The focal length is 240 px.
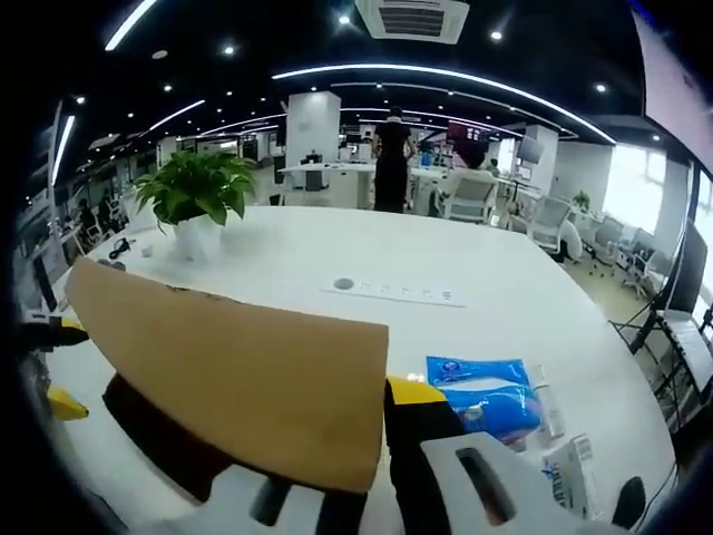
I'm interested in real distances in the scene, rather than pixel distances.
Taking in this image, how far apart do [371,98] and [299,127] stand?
2.042m

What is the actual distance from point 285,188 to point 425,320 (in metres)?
4.663

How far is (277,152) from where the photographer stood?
477.0cm

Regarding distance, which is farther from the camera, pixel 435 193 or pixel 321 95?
pixel 321 95

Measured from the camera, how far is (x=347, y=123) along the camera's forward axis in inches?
207.35

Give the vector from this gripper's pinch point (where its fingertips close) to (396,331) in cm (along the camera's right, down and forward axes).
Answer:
(2.3, 3.9, 23.8)

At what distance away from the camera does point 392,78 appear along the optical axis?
139.92 inches

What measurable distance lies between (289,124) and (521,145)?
471.5 centimetres

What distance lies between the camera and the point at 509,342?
344mm

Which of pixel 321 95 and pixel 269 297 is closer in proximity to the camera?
pixel 269 297

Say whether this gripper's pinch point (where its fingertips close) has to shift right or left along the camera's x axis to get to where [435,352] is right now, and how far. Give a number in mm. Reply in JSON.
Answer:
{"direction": "right", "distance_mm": 79}

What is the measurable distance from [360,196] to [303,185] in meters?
1.898

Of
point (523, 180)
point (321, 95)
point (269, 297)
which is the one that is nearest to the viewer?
point (269, 297)

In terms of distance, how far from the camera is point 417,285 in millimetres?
487

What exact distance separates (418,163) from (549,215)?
3360 mm

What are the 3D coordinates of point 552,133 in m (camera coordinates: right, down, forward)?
(4.544, -3.575, 3.908)

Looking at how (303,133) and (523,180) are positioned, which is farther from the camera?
(303,133)

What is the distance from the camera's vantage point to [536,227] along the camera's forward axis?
2.006 m

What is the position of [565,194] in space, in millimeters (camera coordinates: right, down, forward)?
(4660, -1908, 4094)

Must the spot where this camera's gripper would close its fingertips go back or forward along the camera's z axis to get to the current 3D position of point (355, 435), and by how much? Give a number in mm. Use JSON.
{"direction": "back", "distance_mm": 61}

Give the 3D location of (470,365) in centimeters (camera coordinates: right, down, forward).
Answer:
(10.9, 10.5, 23.6)

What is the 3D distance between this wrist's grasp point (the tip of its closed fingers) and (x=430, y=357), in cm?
14.2

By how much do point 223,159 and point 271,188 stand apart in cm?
455.2

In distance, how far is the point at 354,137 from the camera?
5.376 meters

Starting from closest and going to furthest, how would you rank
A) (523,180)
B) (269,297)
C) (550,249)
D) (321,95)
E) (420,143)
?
1. (269,297)
2. (550,249)
3. (523,180)
4. (321,95)
5. (420,143)

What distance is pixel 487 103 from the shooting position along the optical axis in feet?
13.055

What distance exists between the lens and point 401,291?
0.464 m
